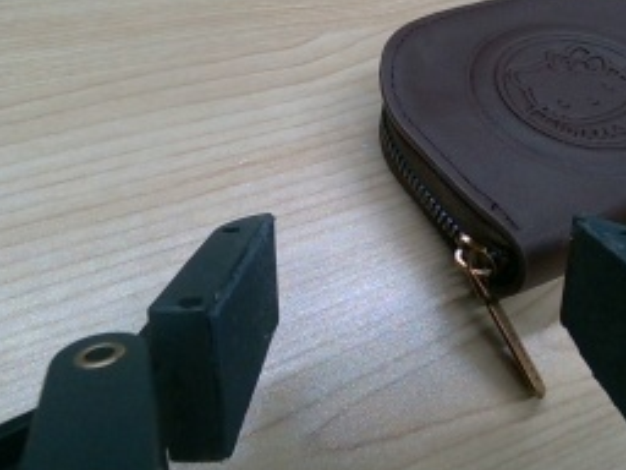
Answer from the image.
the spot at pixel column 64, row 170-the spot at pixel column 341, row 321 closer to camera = spot at pixel column 341, row 321
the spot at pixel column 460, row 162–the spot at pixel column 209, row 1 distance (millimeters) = 127
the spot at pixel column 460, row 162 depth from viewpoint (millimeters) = 126
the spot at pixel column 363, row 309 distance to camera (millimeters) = 131
